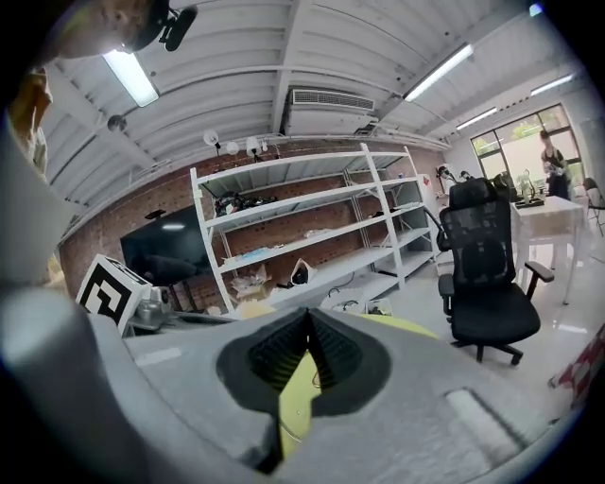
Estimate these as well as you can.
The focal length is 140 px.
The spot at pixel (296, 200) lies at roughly 1.35 m from the camera.
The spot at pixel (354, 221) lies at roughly 2.26 m from the camera.
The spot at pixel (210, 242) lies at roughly 1.16 m from the camera.
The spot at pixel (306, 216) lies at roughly 2.07 m from the camera.
